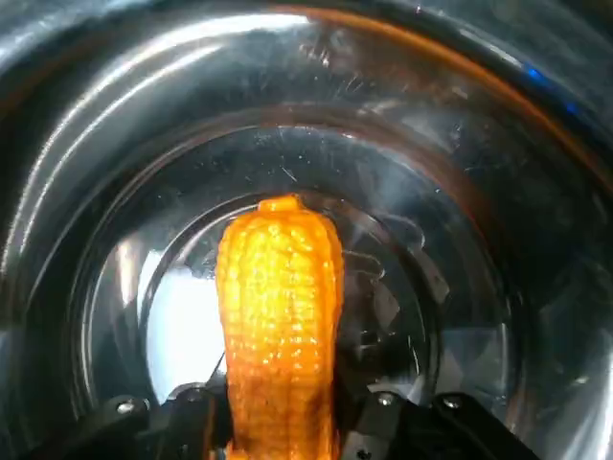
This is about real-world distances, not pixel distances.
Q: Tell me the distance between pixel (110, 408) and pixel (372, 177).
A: Around 12.8 cm
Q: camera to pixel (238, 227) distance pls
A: Around 11.9 cm
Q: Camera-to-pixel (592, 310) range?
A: Around 13.4 cm
